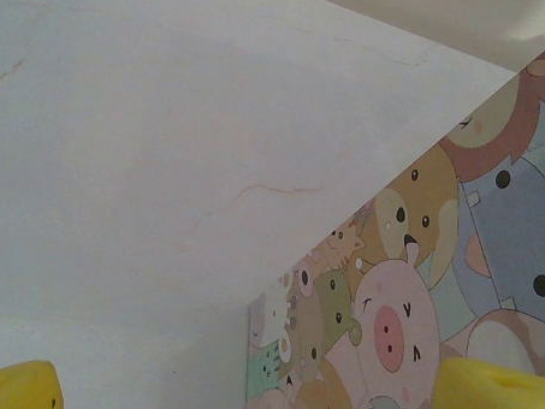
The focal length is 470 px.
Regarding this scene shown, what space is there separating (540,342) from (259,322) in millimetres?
212

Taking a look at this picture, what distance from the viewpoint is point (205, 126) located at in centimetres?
41.1

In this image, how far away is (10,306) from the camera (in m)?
0.280

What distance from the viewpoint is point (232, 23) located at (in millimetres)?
490

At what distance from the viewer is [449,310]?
0.169 meters

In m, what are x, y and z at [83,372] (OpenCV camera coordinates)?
(-0.116, 0.103, 0.281)

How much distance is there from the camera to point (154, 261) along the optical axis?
33.4cm

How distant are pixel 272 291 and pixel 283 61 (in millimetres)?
274

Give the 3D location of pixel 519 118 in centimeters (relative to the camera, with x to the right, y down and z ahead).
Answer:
(7.9, -2.8, 15.7)

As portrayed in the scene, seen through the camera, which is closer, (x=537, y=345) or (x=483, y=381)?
(x=483, y=381)

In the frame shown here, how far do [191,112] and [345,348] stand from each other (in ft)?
0.861

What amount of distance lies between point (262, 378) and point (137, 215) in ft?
0.478

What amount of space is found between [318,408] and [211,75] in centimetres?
31.6

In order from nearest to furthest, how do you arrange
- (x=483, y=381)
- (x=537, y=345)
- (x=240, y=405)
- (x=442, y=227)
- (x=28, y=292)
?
(x=483, y=381)
(x=537, y=345)
(x=442, y=227)
(x=28, y=292)
(x=240, y=405)

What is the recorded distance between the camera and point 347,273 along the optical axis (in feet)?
0.773

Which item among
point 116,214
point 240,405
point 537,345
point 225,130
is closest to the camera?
point 537,345

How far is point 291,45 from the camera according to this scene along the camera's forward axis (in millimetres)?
515

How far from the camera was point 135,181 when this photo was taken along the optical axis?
35.8cm

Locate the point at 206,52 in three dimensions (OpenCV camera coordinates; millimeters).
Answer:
(-64, -147, 454)

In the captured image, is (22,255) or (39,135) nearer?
(22,255)

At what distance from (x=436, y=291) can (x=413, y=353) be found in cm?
2.5

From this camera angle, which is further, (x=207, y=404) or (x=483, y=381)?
(x=207, y=404)

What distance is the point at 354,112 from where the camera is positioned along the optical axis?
506 mm
